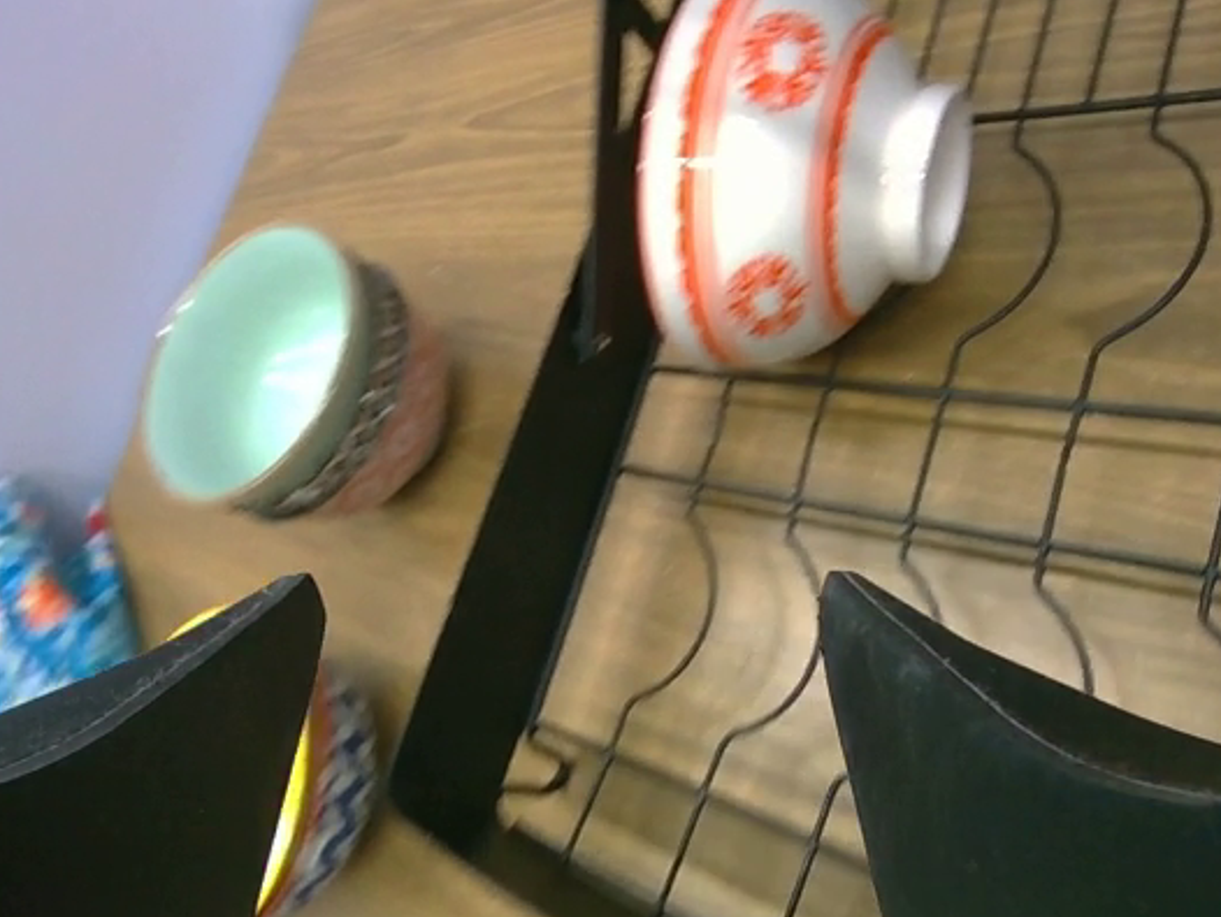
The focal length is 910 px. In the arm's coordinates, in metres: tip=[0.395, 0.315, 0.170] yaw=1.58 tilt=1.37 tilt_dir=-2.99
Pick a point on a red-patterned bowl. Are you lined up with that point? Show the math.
Red-patterned bowl: pixel (783, 161)
Where the gripper would land if lowered straight down: (887, 732)
Error right in the picture: about 0.031 m (as if seen from straight overhead; perspective puts the point's pixel left of the landing spot)
Error up in the picture: about 0.113 m
Picture right, in the arm's axes = (cos(yaw), sin(yaw)) = (cos(1.58), sin(1.58)) = (-0.009, 1.000)
Picture up, in the arm's axes = (-sin(yaw), cos(yaw)) = (-1.000, -0.009)
Move = error right * picture right + error up * picture up = 0.031 * (-0.009, 1.000) + 0.113 * (-1.000, -0.009) = (-0.113, 0.030) m
Goal = tip + move = (0.395, 0.315) + (-0.113, 0.030) = (0.282, 0.345) m
Length of the move = sqrt((-0.113)^2 + 0.030^2) = 0.117 m
Lined up (within 0.02 m)? 0.117 >= 0.02, so no
